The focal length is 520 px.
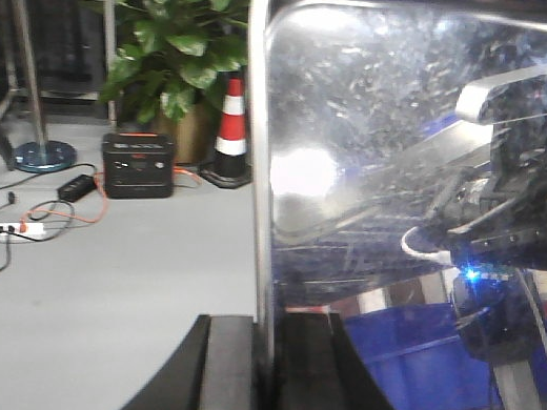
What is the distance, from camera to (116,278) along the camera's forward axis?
5.936 ft

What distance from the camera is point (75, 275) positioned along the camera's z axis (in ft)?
5.877

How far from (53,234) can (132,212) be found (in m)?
0.330

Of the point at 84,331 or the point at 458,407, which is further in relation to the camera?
the point at 84,331

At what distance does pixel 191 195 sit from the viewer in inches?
100.83

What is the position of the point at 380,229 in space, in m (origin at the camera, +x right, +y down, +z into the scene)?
(0.032, 0.007, 0.157)

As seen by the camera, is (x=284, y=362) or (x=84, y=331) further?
(x=84, y=331)

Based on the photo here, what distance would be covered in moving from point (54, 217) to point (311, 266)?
7.993 feet

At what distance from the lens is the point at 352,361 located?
9.7cm

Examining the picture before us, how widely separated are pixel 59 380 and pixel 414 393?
4.833 ft

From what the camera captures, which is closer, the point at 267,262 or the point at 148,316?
the point at 267,262

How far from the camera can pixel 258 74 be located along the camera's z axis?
5.32 inches

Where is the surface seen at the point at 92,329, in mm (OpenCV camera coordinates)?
(-567, 389, 1623)

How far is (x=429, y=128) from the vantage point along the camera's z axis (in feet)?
0.517

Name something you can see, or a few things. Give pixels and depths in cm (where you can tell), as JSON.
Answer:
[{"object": "black power box", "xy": [137, 165]}, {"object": "striped traffic cone", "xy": [231, 124]}, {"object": "silver tray", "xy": [387, 156], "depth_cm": 14.7}, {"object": "potted plant", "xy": [178, 29]}]

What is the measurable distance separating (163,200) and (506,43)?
2.338 meters

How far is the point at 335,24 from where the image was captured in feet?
0.508

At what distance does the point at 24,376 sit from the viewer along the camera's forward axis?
1421 millimetres
